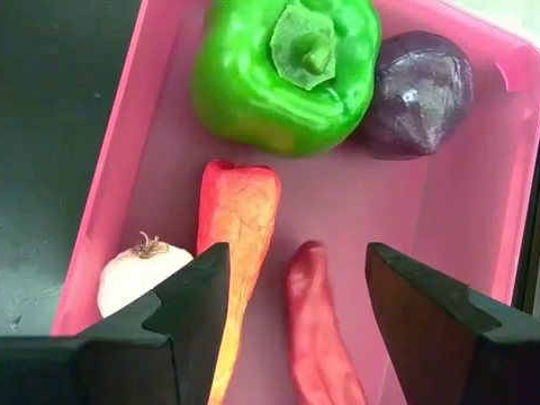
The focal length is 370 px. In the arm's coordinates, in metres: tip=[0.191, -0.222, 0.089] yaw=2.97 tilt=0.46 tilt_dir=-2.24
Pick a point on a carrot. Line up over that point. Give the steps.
Carrot: pixel (241, 190)
Going straight down, the gripper lands at: (263, 246)
Gap right in the image ≈ -0.012 m
Gap up in the image ≈ 0.025 m
Image right, in the arm's axes = (cos(yaw), sin(yaw)) = (cos(2.97), sin(2.97)) = (-0.985, 0.171)
Image up, in the arm's axes = (-sin(yaw), cos(yaw)) = (-0.171, -0.985)
Move = gap right × image right + gap up × image up = -0.012 × (-0.985, 0.171) + 0.025 × (-0.171, -0.985) = (0.008, -0.027) m
Goal = tip + move = (0.191, -0.222) + (0.008, -0.027) = (0.199, -0.249) m
Distance to move = √(0.008² + (-0.027)²) = 0.028 m
Lined up already (within 0.02 m)? 0.028 ≥ 0.02, so no
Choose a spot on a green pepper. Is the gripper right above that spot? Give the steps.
Green pepper: pixel (282, 77)
Going straight down, the gripper lands at: (263, 246)
Gap right in the image ≈ -0.002 m
Gap up in the image ≈ 0.065 m
Image right, in the arm's axes = (cos(yaw), sin(yaw)) = (cos(2.97), sin(2.97)) = (-0.985, 0.171)
Image up, in the arm's axes = (-sin(yaw), cos(yaw)) = (-0.171, -0.985)
Move = gap right × image right + gap up × image up = -0.002 × (-0.985, 0.171) + 0.065 × (-0.171, -0.985) = (-0.009, -0.064) m
Goal = tip + move = (0.191, -0.222) + (-0.009, -0.064) = (0.182, -0.286) m
Distance to move = √((-0.009)² + (-0.064)²) = 0.065 m
Lined up (within 0.02 m)? 0.065 ≥ 0.02, so no
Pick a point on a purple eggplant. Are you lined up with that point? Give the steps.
Purple eggplant: pixel (421, 106)
Going straight down, the gripper lands at: (263, 246)
Gap right in the image ≈ 0.069 m
Gap up in the image ≈ 0.065 m
Image right, in the arm's axes = (cos(yaw), sin(yaw)) = (cos(2.97), sin(2.97)) = (-0.985, 0.171)
Image up, in the arm's axes = (-sin(yaw), cos(yaw)) = (-0.171, -0.985)
Move = gap right × image right + gap up × image up = 0.069 × (-0.985, 0.171) + 0.065 × (-0.171, -0.985) = (-0.079, -0.052) m
Goal = tip + move = (0.191, -0.222) + (-0.079, -0.052) = (0.112, -0.274) m
Distance to move = √((-0.079)² + (-0.052)²) = 0.095 m
Lined up (within 0.02 m)? 0.095 ≥ 0.02, so no
